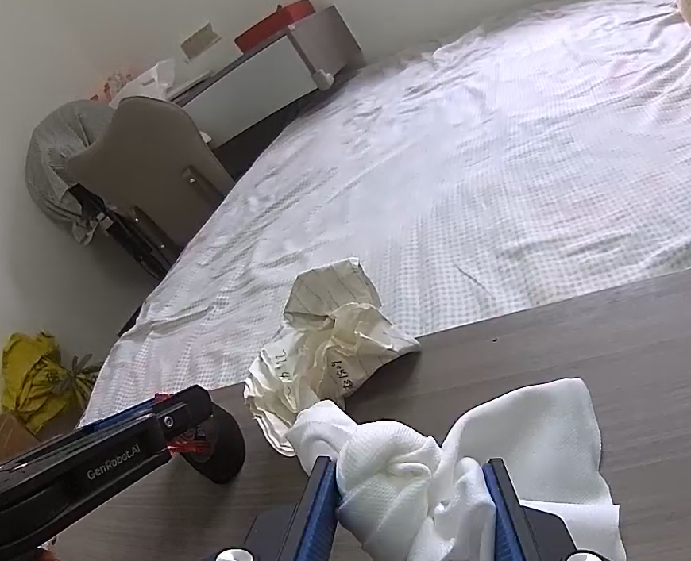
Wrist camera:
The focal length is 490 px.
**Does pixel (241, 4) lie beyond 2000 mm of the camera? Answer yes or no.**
no

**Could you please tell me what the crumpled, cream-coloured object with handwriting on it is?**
It looks like a crumpled piece of lined paper.

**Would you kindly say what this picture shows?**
A gripper holds a bunched white cloth over a grey wood-grain surface, with a bed behind it.

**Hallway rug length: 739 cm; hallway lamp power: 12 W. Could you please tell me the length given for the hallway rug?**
The hallway rug's length is given as 739 cm.

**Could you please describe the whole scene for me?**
In a bedroom, a gripper holds a twisted white cloth above a grey wood-grain surface, next to a crumpled piece of paper and another black device. Behind the surface is a bed with a pale checked sheet. A chair and a desk with a red item on top stand in the background, and a yellow bag sits at the left.

